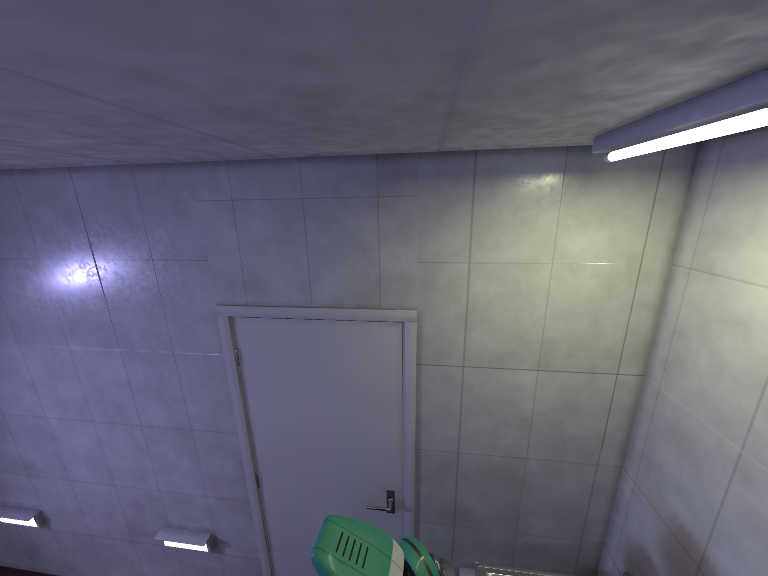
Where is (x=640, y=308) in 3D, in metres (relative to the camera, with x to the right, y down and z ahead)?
(0.958, 0.077, 1.116)

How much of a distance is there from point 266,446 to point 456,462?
0.958m

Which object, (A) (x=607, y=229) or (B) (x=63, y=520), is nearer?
(A) (x=607, y=229)

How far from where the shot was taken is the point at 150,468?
1690mm

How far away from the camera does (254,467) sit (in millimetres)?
1588

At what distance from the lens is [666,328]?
108.1 cm

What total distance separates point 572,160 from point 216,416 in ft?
6.300

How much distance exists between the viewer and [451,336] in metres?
1.243

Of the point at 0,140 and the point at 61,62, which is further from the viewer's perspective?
the point at 0,140

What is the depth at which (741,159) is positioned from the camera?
834 millimetres

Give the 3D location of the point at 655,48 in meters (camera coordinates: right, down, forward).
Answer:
(0.338, -0.298, 0.371)

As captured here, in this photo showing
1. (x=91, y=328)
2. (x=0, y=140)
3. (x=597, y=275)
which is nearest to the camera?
(x=0, y=140)

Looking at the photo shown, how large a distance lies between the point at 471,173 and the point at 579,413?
3.566 feet

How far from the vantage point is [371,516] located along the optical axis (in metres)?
1.577

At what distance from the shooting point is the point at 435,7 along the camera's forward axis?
0.286 meters

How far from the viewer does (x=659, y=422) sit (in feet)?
3.628

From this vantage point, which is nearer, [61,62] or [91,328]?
[61,62]

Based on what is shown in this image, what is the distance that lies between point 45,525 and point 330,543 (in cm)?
251.0

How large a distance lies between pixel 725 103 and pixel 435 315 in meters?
0.916

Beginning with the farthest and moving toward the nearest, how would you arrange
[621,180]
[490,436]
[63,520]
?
[63,520]
[490,436]
[621,180]

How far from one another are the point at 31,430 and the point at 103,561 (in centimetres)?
103.9

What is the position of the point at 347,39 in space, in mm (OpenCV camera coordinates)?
(-41, -281, 338)

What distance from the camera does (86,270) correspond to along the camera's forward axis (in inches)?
54.80
